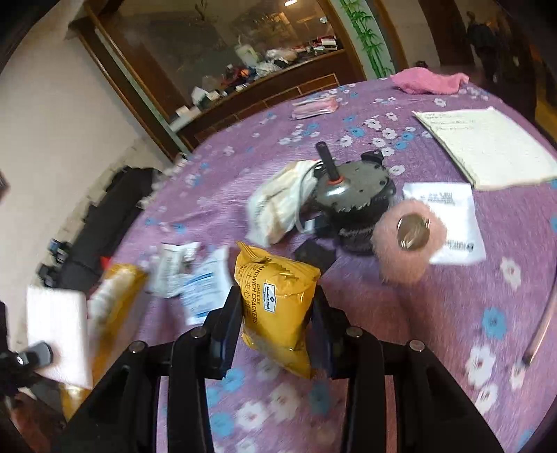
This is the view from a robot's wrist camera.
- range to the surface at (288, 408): 0.109 meters
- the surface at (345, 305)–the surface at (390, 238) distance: 0.056 meters
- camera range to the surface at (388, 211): 0.126 meters
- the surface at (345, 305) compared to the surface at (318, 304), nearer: the surface at (318, 304)
